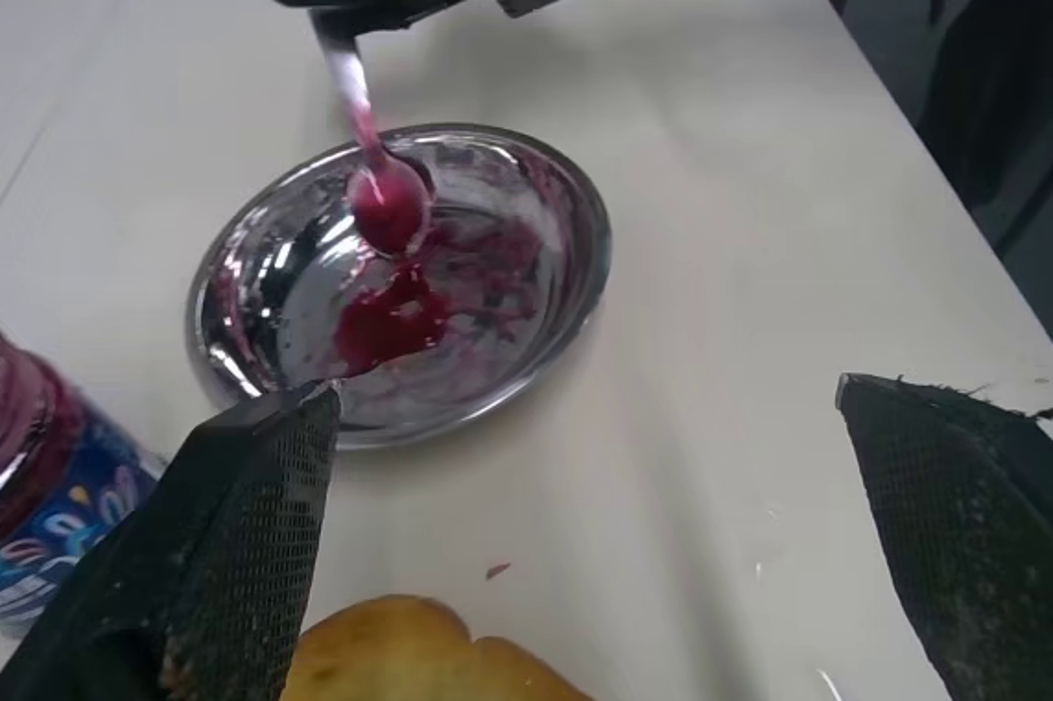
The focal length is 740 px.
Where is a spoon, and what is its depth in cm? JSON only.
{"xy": [388, 190], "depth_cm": 25.5}
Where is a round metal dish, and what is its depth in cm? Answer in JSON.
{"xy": [519, 261], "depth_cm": 25.4}
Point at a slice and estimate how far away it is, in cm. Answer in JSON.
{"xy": [391, 694], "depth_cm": 16.1}
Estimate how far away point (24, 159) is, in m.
0.358
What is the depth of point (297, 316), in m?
0.254
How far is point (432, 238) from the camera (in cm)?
26.6
